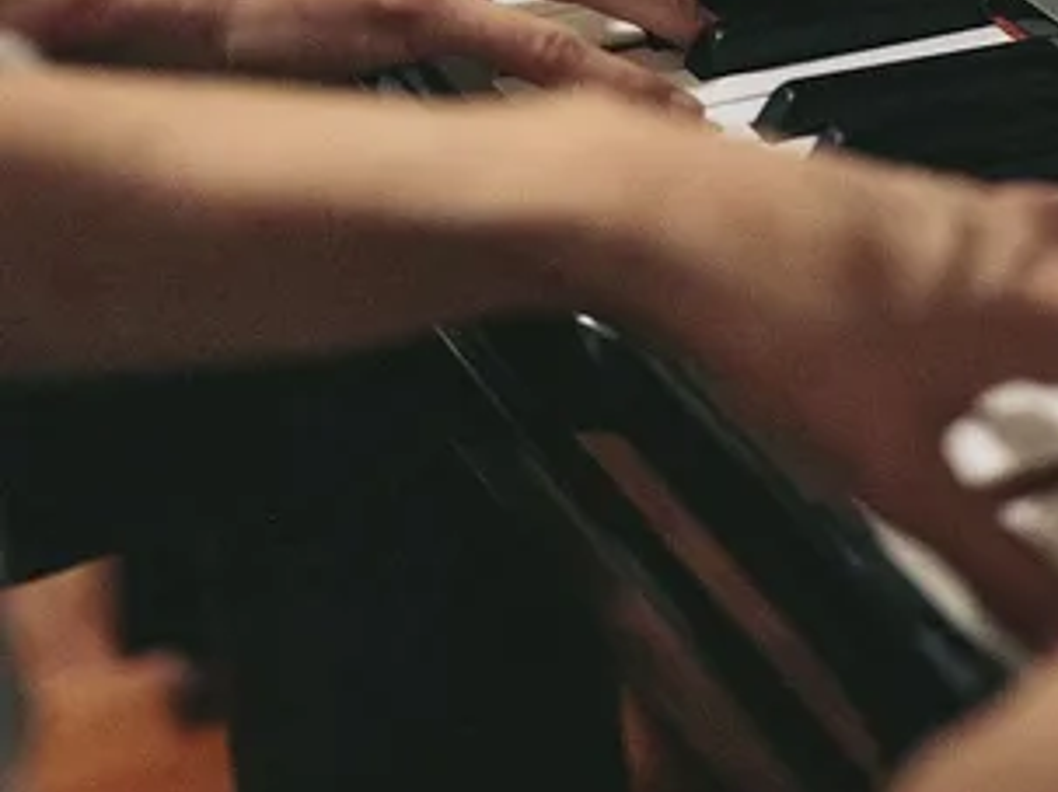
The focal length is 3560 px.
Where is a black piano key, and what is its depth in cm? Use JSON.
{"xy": [1028, 141], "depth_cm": 84.0}
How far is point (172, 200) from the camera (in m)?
0.752
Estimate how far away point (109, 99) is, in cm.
76.0
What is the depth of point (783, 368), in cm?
71.7
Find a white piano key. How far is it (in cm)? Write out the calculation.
Location: (762, 81)
Endpoints: (508, 95), (1010, 43)
Apparent size = sqrt((1010 - 508)^2 + (95 - 43)^2) = 505 px
Physical size: about 12.3 cm
Depth = focal length * physical size / apparent size = 3560 * 12.3 / 505 = 86.7 cm
